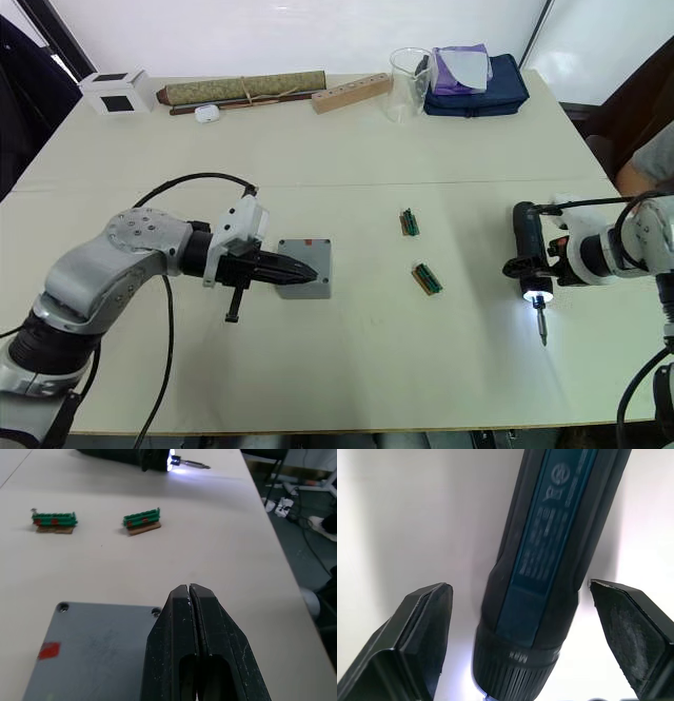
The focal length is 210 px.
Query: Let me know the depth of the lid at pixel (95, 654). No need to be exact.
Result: 11 centimeters
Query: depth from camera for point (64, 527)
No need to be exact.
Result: 24 centimeters
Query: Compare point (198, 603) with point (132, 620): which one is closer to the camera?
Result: Point (198, 603)
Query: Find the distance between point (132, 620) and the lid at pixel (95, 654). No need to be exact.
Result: 3 centimeters
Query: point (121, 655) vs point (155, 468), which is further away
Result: Point (155, 468)
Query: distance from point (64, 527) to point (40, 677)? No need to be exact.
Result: 18 centimeters
